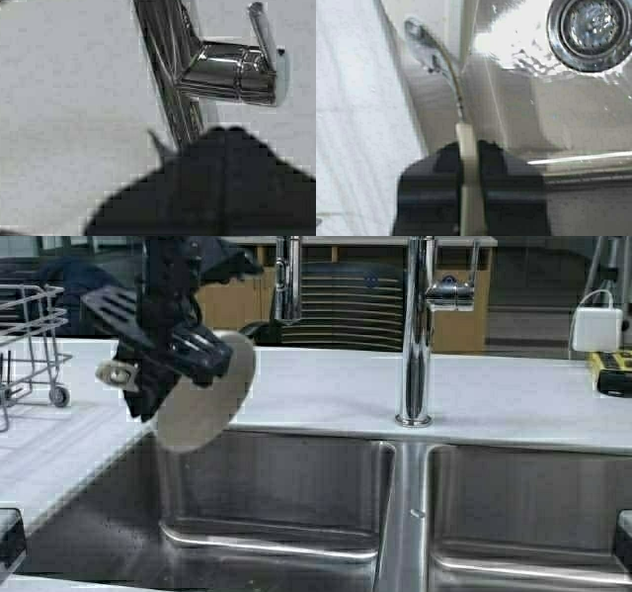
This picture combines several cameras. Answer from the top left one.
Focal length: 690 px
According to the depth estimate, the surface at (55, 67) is 30.3 inches from the camera.
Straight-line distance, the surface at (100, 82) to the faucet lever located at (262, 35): 14.9 inches.
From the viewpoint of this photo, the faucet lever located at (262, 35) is 14.9 inches away.
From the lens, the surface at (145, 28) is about 16.1 inches away.
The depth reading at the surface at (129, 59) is 29.6 inches.
